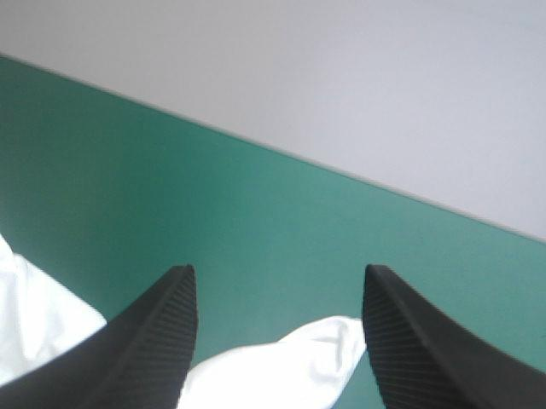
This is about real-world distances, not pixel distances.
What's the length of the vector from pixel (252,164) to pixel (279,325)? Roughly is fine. 7 inches
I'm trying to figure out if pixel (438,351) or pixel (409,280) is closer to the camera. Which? pixel (438,351)
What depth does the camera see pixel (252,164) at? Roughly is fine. 19 inches
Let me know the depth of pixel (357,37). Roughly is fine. 23 inches
